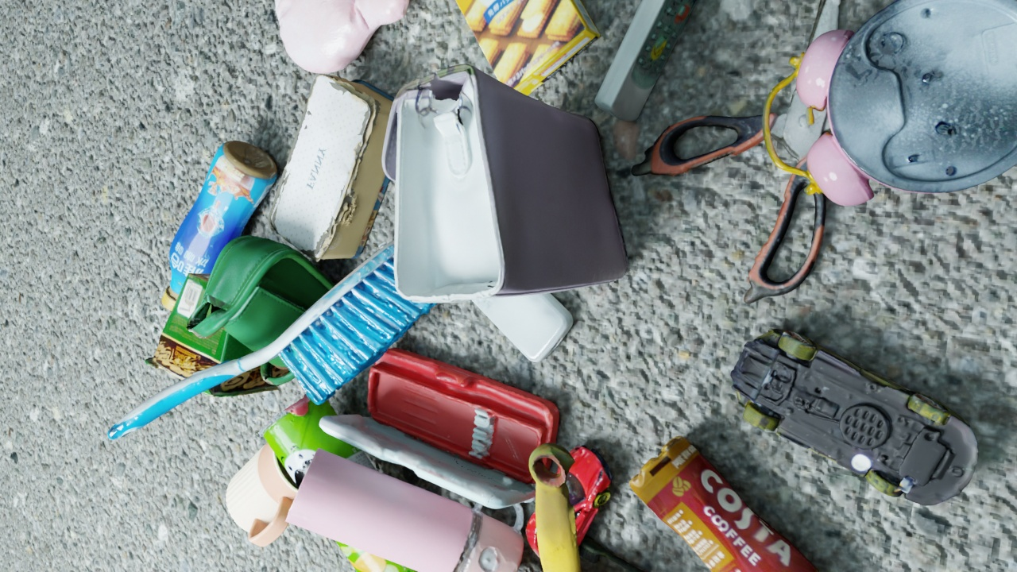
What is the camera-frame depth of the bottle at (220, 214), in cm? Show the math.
Edge pixels: (252, 144), (169, 310)
True span across the line of sight ≈ 20.6 cm
Apparent span = √((252 − 169)² + (310 − 144)²) = 186 px
Focal length ≈ 730 px
Depth = focal length × true span / apparent span = 730 × 20.6 / 186 = 80.8 cm
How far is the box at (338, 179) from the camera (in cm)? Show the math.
Edge pixels: (368, 84), (309, 256)
True span across the line of sight ≈ 17.6 cm
Apparent span = √((368 − 309)² + (256 − 84)²) = 182 px
Depth = focal length × true span / apparent span = 730 × 17.6 / 182 = 70.6 cm
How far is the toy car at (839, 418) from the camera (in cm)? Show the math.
Edge pixels: (737, 360), (971, 477)
True span across the line of sight ≈ 17.6 cm
Apparent span = √((971 − 737)² + (477 − 360)²) = 262 px
Depth = focal length × true span / apparent span = 730 × 17.6 / 262 = 49.0 cm
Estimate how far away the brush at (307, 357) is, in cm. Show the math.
Edge pixels: (109, 438), (393, 256)
True span across the line of sight ≈ 30.3 cm
Apparent span = √((393 − 109)² + (438 − 256)²) = 337 px
Depth = focal length × true span / apparent span = 730 × 30.3 / 337 = 65.6 cm
